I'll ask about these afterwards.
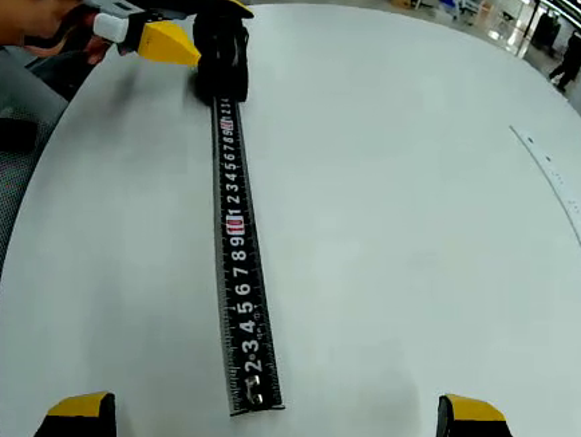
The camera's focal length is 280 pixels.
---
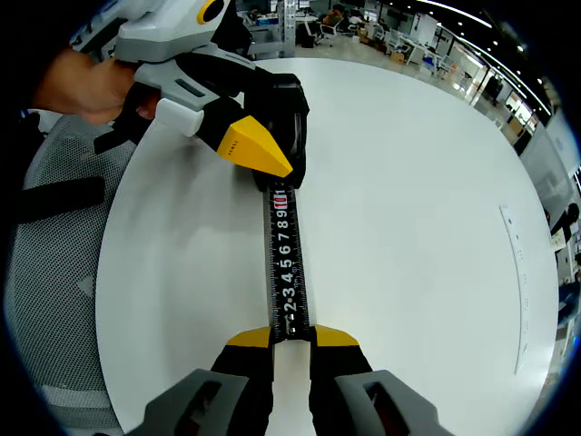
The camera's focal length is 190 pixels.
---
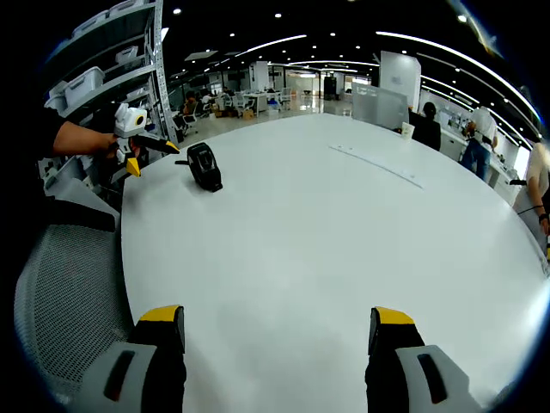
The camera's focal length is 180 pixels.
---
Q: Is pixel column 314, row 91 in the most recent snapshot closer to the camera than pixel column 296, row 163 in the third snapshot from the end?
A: No.
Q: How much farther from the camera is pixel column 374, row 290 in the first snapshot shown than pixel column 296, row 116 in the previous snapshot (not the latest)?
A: 3.2 centimetres.
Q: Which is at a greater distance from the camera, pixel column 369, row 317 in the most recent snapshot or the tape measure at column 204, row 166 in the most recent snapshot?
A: The tape measure at column 204, row 166 in the most recent snapshot.
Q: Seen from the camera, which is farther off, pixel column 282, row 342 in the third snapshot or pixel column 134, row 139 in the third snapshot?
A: Pixel column 134, row 139 in the third snapshot.
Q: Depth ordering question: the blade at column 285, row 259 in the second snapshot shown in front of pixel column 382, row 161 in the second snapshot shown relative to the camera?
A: Yes.
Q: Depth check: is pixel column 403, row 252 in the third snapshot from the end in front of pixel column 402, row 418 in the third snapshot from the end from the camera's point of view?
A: No.
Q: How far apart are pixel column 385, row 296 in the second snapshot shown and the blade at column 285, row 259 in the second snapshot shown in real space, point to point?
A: 8.7 centimetres.
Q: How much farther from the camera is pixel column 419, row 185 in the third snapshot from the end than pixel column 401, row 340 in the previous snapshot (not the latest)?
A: 7.9 centimetres.
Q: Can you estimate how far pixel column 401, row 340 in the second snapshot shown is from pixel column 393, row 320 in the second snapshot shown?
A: 2.0 centimetres.
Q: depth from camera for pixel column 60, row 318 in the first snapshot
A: 13.4 centimetres.
